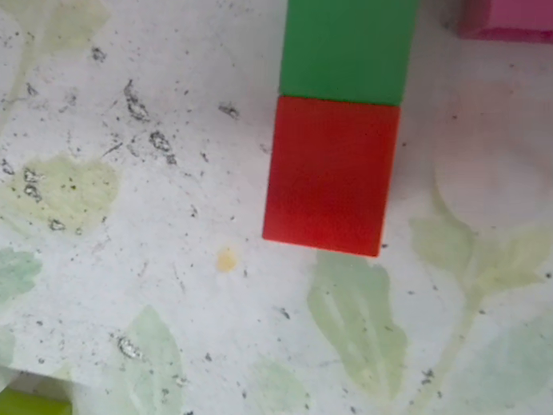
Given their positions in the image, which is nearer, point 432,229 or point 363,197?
point 363,197

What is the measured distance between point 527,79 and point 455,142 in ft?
0.081

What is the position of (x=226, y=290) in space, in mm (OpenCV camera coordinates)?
(-19, 27, 194)

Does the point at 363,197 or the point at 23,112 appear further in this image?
the point at 23,112

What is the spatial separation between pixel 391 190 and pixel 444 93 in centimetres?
3.1

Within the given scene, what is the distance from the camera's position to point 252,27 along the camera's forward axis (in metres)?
0.176

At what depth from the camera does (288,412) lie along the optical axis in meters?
0.200

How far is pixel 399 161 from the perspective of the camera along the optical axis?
181 mm

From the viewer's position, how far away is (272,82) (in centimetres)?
17.9

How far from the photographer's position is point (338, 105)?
14.8cm

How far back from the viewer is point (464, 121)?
0.177m

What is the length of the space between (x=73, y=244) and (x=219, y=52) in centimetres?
8.7

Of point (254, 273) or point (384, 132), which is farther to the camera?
point (254, 273)

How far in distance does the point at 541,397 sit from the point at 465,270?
43mm

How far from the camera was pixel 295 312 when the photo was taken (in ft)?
0.634

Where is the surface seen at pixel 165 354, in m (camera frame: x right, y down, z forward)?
(-0.043, 0.051, 0.200)

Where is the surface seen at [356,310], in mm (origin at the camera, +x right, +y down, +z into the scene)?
(24, 32, 191)

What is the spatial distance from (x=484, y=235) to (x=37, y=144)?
0.155 metres

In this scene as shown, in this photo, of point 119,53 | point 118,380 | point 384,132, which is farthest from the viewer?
point 118,380

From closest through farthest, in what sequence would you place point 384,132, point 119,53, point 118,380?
point 384,132 → point 119,53 → point 118,380

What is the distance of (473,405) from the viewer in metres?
0.194

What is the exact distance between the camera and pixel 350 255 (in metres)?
0.188

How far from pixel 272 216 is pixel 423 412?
87 mm
